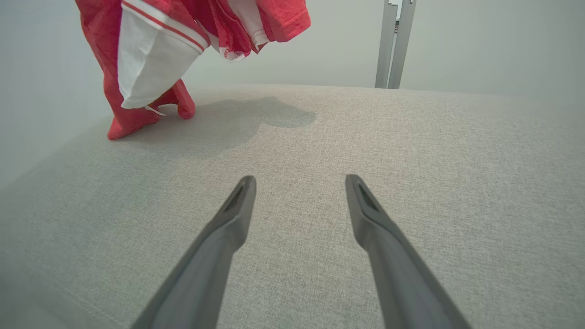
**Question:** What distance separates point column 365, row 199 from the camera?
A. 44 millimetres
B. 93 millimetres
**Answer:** B

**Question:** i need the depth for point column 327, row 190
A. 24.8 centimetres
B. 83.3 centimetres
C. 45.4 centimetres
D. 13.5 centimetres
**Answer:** A

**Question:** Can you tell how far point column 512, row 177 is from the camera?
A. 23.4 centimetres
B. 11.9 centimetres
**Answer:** A

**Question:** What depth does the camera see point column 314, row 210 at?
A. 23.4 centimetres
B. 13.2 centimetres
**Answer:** A

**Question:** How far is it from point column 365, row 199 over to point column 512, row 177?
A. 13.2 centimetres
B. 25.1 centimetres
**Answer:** B

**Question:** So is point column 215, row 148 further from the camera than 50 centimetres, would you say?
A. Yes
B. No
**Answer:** B

